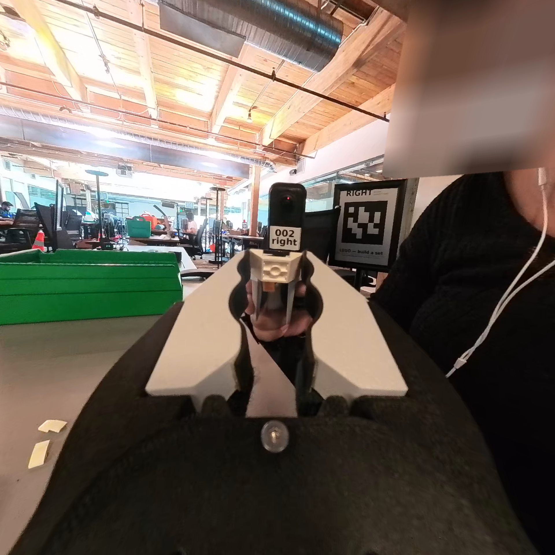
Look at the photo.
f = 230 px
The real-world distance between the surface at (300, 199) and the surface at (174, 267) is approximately 0.287 meters.
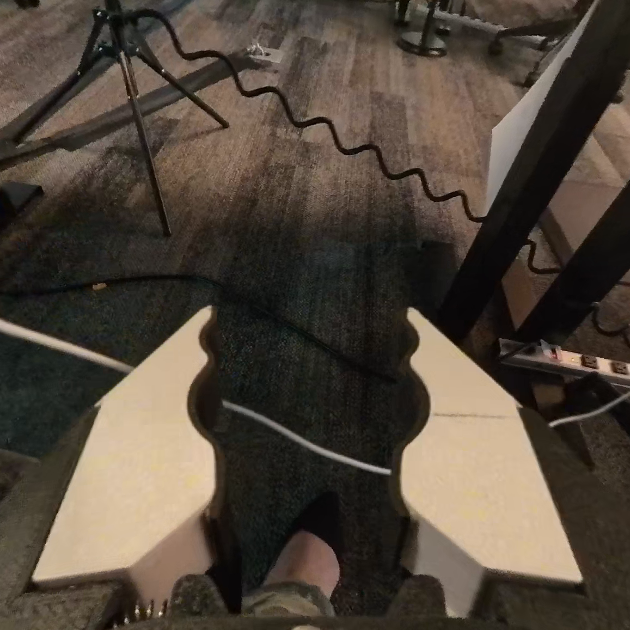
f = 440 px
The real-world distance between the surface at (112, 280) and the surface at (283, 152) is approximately 0.715 meters.
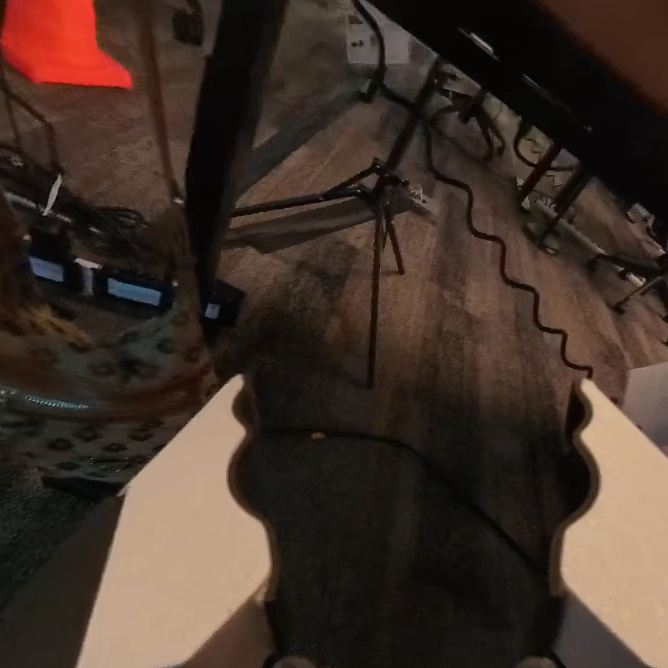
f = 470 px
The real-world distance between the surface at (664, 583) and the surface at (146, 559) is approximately 0.081 meters.
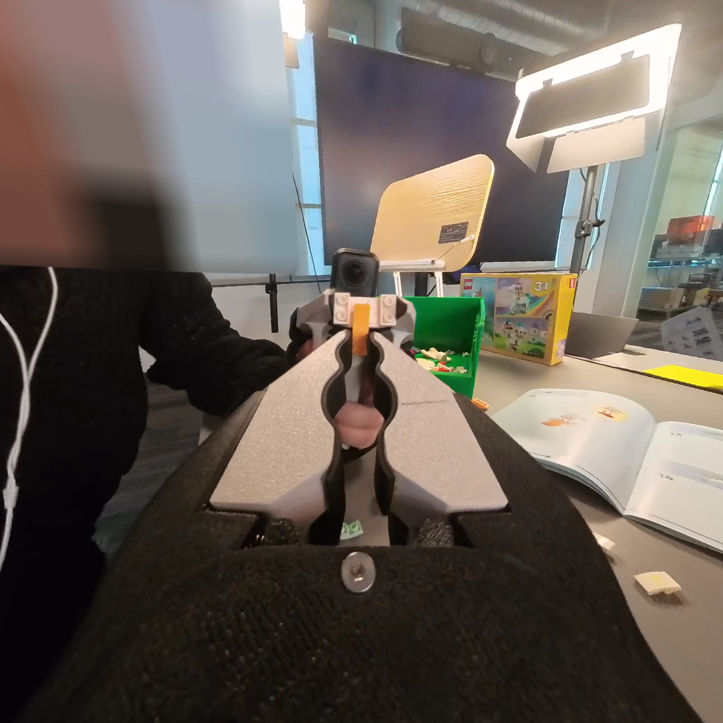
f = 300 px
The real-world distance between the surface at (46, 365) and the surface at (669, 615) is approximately 0.377 meters.
